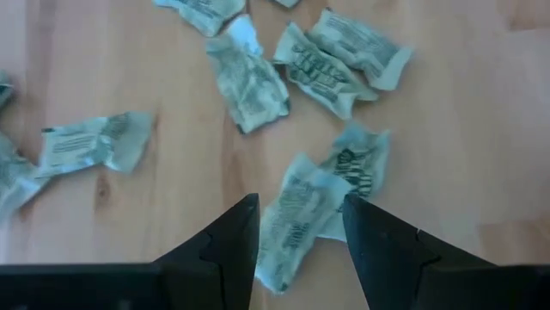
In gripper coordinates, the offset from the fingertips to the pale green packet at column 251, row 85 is two centimetres left, four centimetres up and five centimetres forward.
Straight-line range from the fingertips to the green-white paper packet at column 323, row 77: six centimetres.
